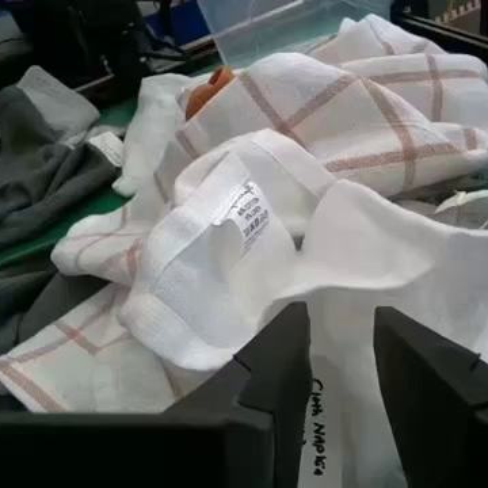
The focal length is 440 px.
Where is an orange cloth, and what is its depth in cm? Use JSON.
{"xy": [205, 92], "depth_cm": 28.0}
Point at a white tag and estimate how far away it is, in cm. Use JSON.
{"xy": [106, 143], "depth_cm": 51.9}
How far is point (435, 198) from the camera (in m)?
0.260
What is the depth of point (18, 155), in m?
0.546
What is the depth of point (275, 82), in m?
0.270
